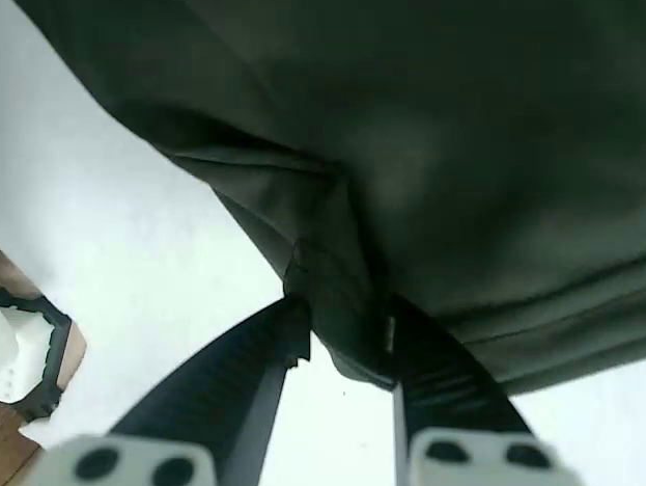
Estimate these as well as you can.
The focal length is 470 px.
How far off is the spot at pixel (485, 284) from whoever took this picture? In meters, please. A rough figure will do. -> About 0.14m from the camera.
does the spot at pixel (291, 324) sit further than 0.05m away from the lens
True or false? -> true
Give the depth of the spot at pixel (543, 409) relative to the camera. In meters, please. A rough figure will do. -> Estimated at 0.16m.
